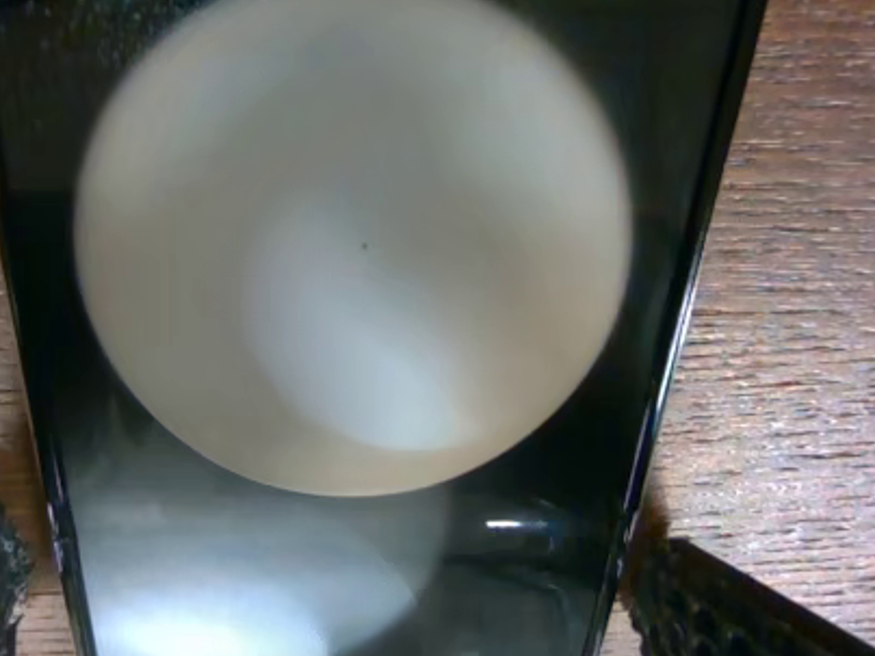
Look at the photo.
- Tell me the gap between the fingertips and the phone @ (341, 321). [mm] Return JSON.
- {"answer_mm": 40}
